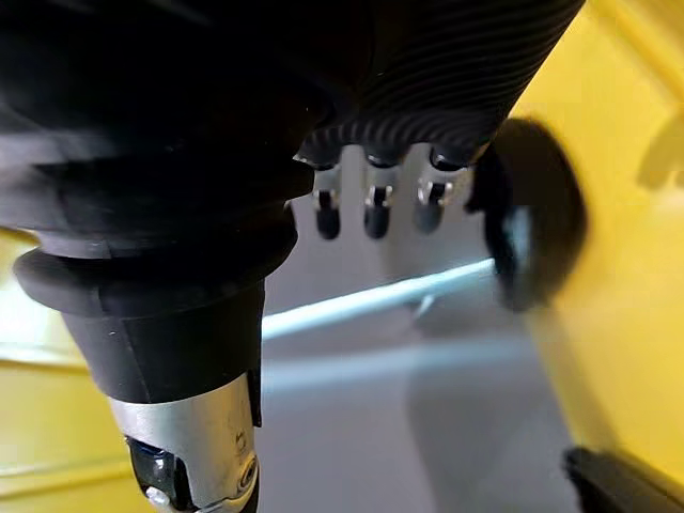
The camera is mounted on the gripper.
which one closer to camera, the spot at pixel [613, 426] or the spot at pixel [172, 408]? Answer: The spot at pixel [172, 408] is closer to the camera.
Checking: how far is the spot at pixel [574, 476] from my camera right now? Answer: Looks like 25.4 cm.
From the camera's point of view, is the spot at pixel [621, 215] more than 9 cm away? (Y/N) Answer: Y.
